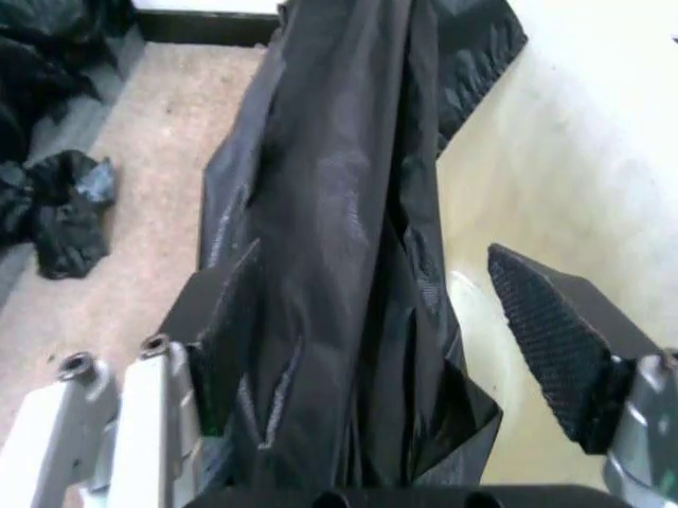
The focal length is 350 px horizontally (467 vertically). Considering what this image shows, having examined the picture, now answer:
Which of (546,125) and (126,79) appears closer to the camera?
(546,125)

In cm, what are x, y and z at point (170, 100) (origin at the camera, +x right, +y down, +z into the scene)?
(-31.7, -22.7, 66.6)

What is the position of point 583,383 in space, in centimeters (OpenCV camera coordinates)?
(5.1, 1.9, 6.9)

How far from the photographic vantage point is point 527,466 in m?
0.360

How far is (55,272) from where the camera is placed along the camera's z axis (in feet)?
1.782

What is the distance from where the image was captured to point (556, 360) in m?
0.077

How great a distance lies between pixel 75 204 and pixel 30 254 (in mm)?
119

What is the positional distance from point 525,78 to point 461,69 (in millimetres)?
49

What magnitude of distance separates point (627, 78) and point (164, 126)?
2.189ft

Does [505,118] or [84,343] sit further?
[84,343]

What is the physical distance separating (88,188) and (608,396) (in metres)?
0.682

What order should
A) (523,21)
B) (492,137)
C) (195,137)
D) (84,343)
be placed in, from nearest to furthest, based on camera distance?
(523,21), (492,137), (84,343), (195,137)

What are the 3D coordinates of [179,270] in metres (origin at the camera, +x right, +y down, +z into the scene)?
(-0.234, 0.016, 0.522)

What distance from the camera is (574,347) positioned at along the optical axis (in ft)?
0.234

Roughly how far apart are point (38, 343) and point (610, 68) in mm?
713

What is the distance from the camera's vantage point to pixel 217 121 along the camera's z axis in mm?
624

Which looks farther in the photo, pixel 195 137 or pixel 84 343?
pixel 195 137

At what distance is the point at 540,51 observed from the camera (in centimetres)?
24.6

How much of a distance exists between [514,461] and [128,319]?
1.724 ft

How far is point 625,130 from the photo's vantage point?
0.712 ft

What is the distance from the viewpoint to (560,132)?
256 mm

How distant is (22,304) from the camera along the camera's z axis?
0.543 meters

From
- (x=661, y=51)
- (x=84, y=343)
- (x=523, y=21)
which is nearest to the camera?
(x=661, y=51)
